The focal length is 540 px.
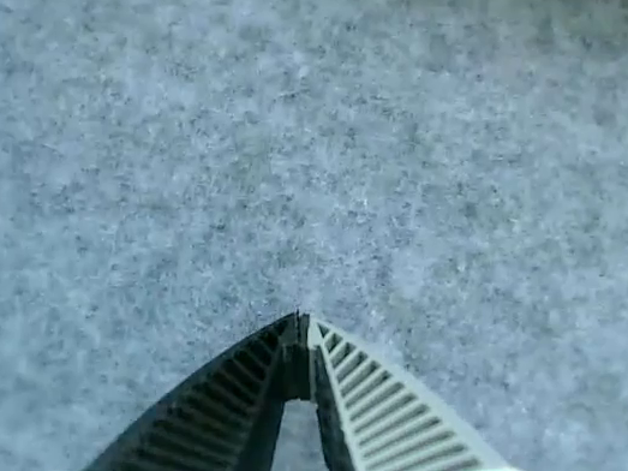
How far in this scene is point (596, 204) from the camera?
0.434ft

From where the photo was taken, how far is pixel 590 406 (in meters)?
0.128

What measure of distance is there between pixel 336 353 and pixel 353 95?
0.063 metres

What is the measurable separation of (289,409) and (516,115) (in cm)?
9.0

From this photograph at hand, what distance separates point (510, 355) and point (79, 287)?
10.3cm

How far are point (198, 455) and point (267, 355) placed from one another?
0.031m

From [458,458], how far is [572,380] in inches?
2.51

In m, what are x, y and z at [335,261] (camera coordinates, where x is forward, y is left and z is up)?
(0.130, -0.005, -0.006)

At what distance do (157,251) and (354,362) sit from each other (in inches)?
2.14

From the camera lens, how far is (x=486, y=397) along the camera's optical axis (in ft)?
0.421

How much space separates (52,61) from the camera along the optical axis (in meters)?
0.131

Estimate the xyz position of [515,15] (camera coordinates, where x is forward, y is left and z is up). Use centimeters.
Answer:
(13.5, -5.0, 5.5)

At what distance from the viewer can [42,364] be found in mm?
125

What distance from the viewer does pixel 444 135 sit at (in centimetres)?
13.3

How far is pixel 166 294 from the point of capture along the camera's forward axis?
12.8cm

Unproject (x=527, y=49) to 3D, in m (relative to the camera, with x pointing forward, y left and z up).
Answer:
(0.135, -0.053, 0.046)

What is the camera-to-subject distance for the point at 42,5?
0.131 m

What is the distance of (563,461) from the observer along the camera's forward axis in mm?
127
